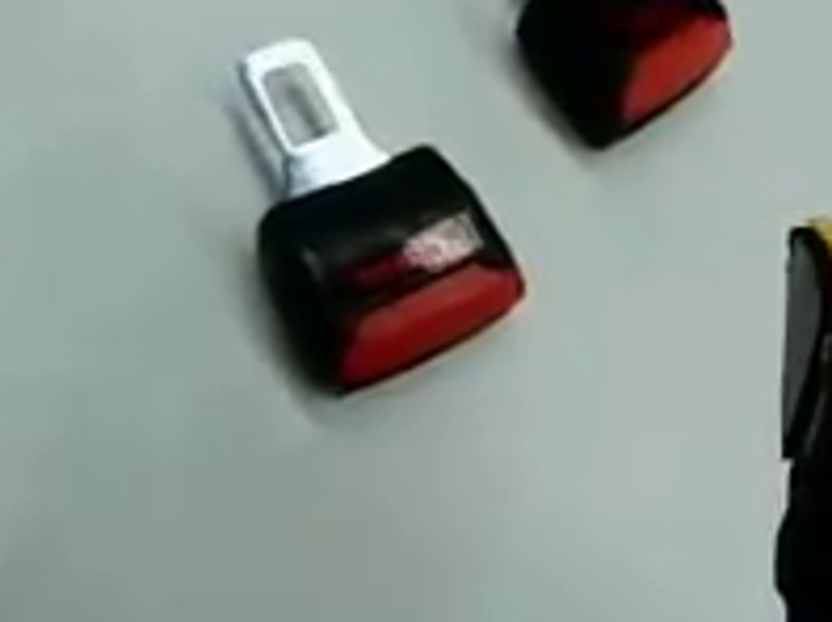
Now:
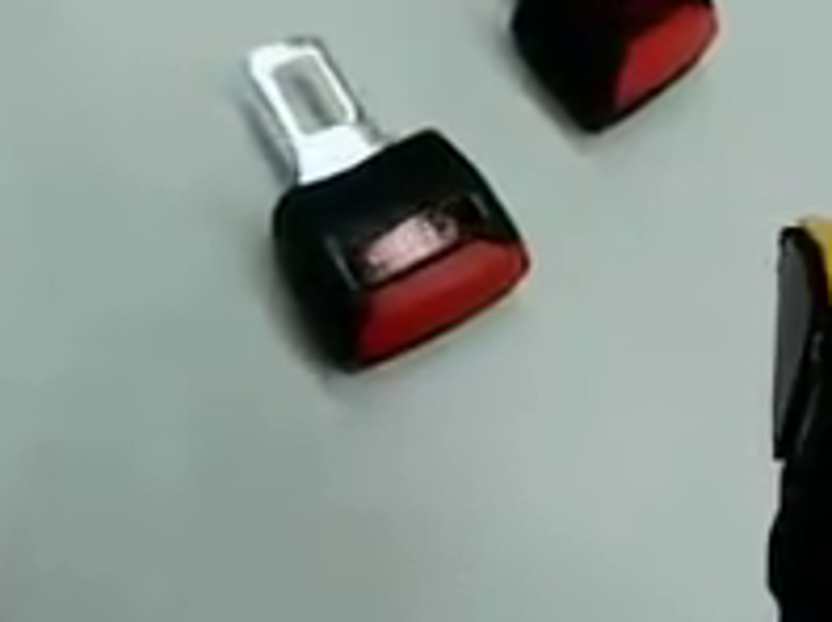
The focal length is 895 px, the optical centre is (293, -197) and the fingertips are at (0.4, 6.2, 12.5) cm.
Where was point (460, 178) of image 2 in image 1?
[453, 197]
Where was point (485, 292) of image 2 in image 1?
[478, 315]
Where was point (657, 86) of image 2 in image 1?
[667, 101]
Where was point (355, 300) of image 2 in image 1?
[341, 321]
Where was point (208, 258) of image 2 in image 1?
[192, 272]
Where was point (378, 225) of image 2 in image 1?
[367, 243]
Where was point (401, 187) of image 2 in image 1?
[392, 204]
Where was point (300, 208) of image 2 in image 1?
[287, 222]
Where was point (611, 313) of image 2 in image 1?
[612, 334]
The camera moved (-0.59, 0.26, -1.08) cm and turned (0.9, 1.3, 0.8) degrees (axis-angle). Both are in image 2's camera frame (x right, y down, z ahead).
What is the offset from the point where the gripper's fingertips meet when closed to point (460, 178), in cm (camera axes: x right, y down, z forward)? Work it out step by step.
In image 1: (453, 197)
Lens distortion: too large to triangulate
Estimated depth ≈ 19.8 cm
Right of the camera ≈ 4.0 cm
Down from the camera ≈ 9.0 cm
Offset = (right, down, depth) - fingertips = (4.0, 9.0, 19.8) - (0.4, 6.2, 12.5) = (3.6, 2.8, 7.3) cm
Between the fingers? no
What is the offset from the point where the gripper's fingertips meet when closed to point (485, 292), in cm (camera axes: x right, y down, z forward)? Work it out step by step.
In image 1: (478, 315)
Lens distortion: too large to triangulate
Estimated depth ≈ 18.5 cm
Right of the camera ≈ 4.5 cm
Down from the camera ≈ 11.5 cm
Offset = (right, down, depth) - fingertips = (4.5, 11.5, 18.5) - (0.4, 6.2, 12.5) = (4.1, 5.3, 6.0) cm
Between the fingers? no
